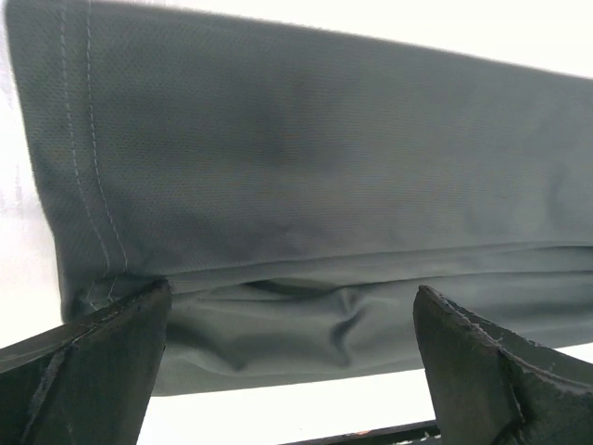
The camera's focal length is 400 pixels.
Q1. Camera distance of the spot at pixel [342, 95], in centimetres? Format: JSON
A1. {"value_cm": 15.8}

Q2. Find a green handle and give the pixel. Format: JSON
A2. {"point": null}

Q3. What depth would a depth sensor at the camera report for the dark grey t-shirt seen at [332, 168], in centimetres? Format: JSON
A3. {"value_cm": 17.3}

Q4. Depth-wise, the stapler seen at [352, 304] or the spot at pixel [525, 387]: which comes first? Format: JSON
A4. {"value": null}

